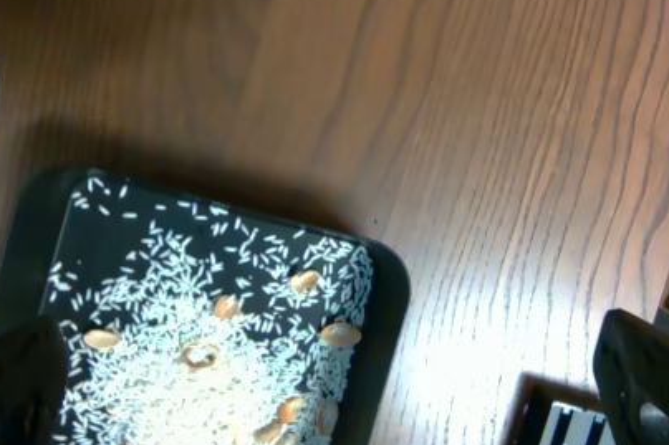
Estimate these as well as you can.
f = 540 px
1. Estimate the left/right move needed to align the gripper with the black tray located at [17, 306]. Use cm.
left by 15.7 centimeters
2. How far is it, along the gripper's heading, from the fingertips to the black tray? Use cm.
14.7 centimeters
